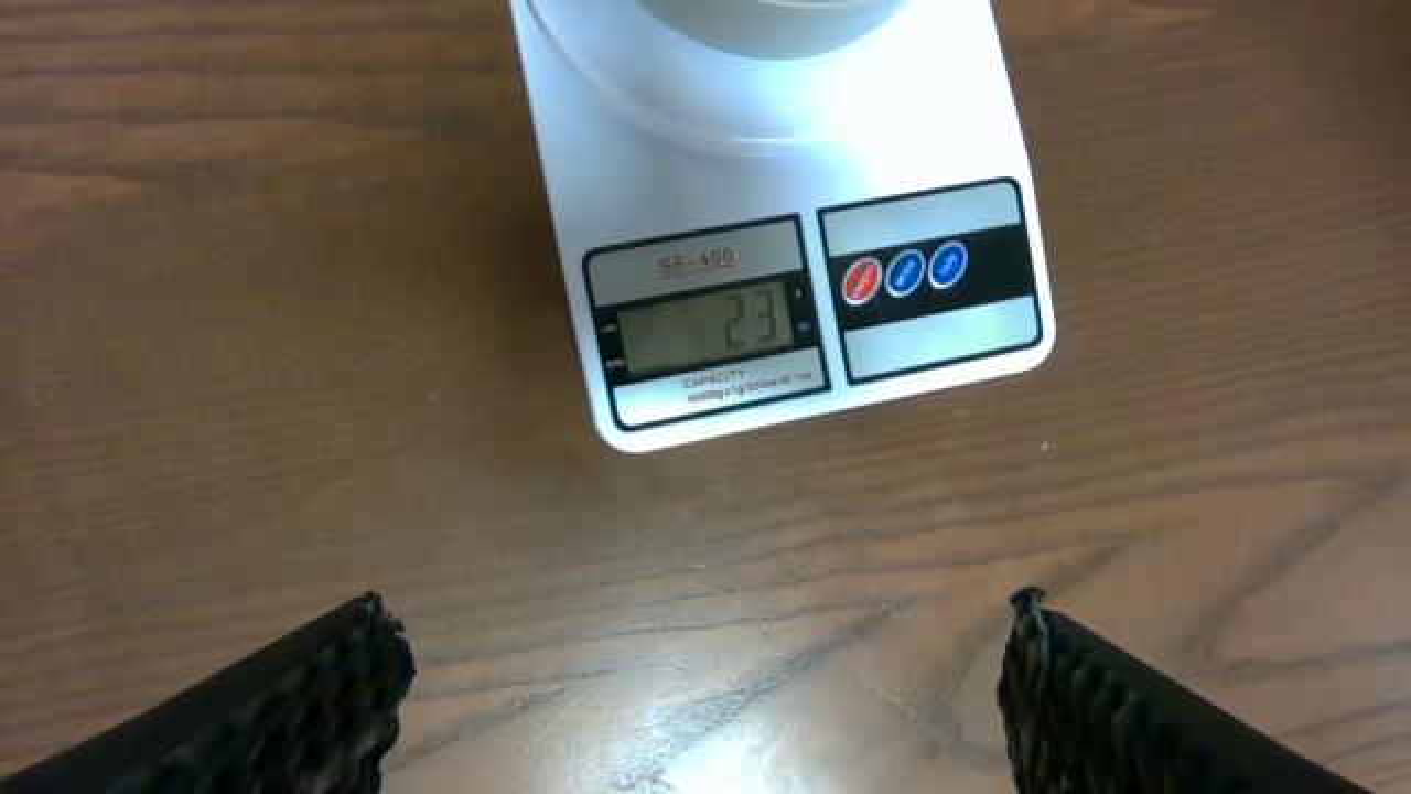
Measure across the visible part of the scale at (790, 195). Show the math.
True size: about 15.0 cm
Edges: (557, 230), (1022, 139)
Size in the image = sqrt((1022 - 557)^2 + (230 - 139)^2) = 474 px
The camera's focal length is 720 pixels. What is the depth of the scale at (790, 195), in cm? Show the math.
Distance = focal length * true size / size in the image = 720 * 15.0 / 474 = 22.8 cm
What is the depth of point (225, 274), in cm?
22.1
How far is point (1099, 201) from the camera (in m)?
0.26
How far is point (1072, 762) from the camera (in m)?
0.09
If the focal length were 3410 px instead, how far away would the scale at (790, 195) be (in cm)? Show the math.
Distance = focal length * true size / size in the image = 3410 * 15.0 / 474 = 107.9 cm
